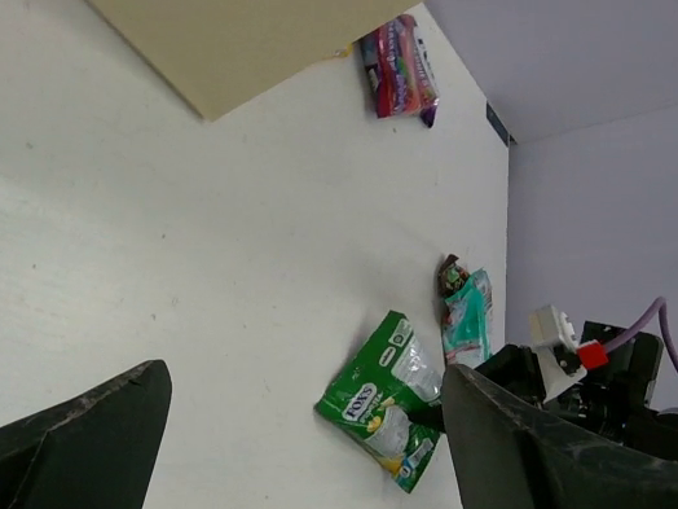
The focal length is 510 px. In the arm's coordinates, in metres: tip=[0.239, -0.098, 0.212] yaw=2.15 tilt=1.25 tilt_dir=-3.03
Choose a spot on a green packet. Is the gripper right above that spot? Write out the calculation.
Green packet: pixel (390, 381)
Where the gripper would land: (12, 375)
Error right in the picture: about 0.316 m
Error up in the picture: about -0.003 m
Picture right, in the arm's axes = (cos(yaw), sin(yaw)) = (cos(2.15), sin(2.15)) = (-0.547, 0.837)
Picture up, in the arm's axes = (-sin(yaw), cos(yaw)) = (-0.837, -0.547)
Move = error right * picture right + error up * picture up = 0.316 * (-0.547, 0.837) + (-0.003) * (-0.837, -0.547) = (-0.170, 0.266) m
New position = tip + move = (0.239, -0.098) + (-0.170, 0.266) = (0.069, 0.168) m
Length of the move = sqrt((-0.170)^2 + 0.266^2) = 0.316 m
Lined up (within 0.02 m)? 0.316 >= 0.02, so no
